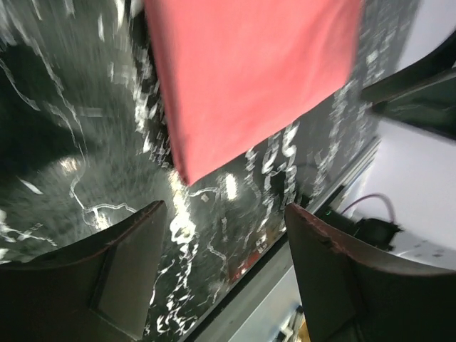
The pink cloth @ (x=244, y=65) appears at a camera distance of 19.8 centimeters.
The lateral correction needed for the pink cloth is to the right.
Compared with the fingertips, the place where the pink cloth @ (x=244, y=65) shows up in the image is higher.
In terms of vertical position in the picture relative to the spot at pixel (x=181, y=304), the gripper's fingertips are further up.
